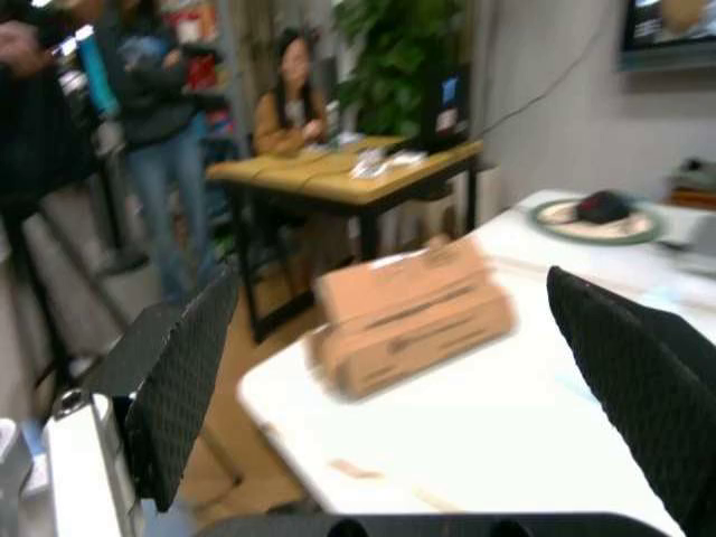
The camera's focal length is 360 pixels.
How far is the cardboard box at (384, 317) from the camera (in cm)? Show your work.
Physical size ≈ 22.3 cm
Edges: (314, 349), (488, 272)
Apparent size = √((488 − 314)² + (349 − 272)²) = 190 px
Depth = focal length × physical size ÷ apparent size = 360 × 22.3 ÷ 190 = 42.3 cm
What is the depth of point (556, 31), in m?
2.168
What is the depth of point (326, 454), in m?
0.316
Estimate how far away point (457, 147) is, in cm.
159.9
